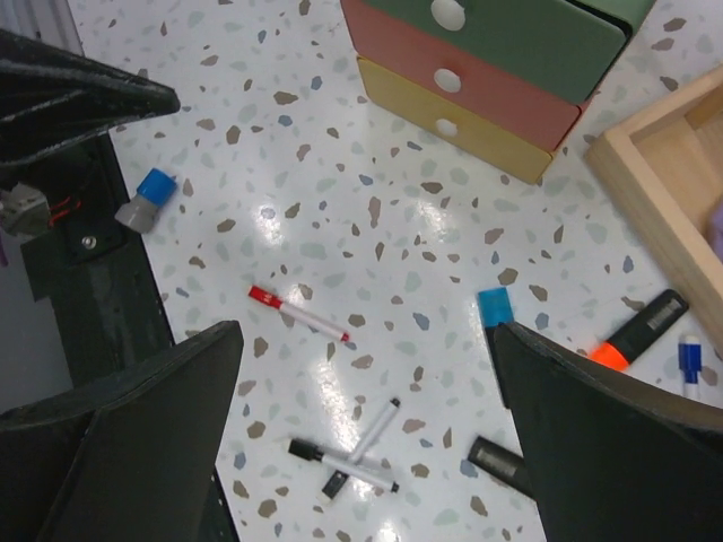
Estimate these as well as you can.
[request] How big is the sideways gap from the hand to the red marker at pixel (x=267, y=298), and which way (millimetres)? Tell me briefly.
[reply] Best guess: 97 mm left.
[request] How far ahead of the fingertips is the orange highlighter at pixel (x=653, y=321), measured along the gripper's pointing direction (millimetres)? Tell me briefly.
[reply] Around 129 mm to go.
[request] Approach-axis distance from fingertips to the red marker at pixel (x=267, y=298), please. In millimetres, please. Tell me briefly.
[reply] Approx. 173 mm.
